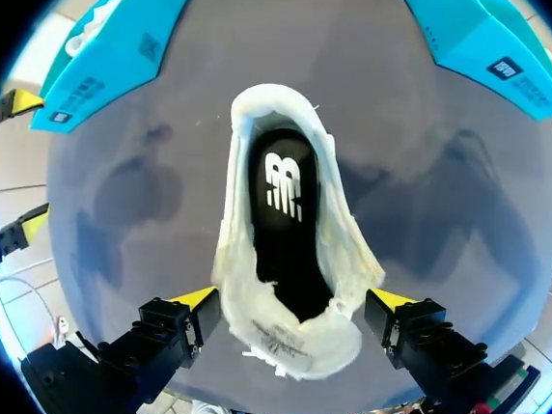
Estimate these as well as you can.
The white shoe at (236,222) is how far from the camera (millimeters)? Answer: 138 mm
Please give distance of the white logo at (285,181) from the spot at (227,68). Report lengths in millimeters. Answer: 177 mm
What distance is the white logo at (285,181) from the camera at (millimeters)? Answer: 169 mm
Estimate how far from the lens the spot at (443,191) is. Report lengths in millimeters. Answer: 185 mm
Farther one, the spot at (227,68) or the spot at (192,370)? Answer: The spot at (192,370)
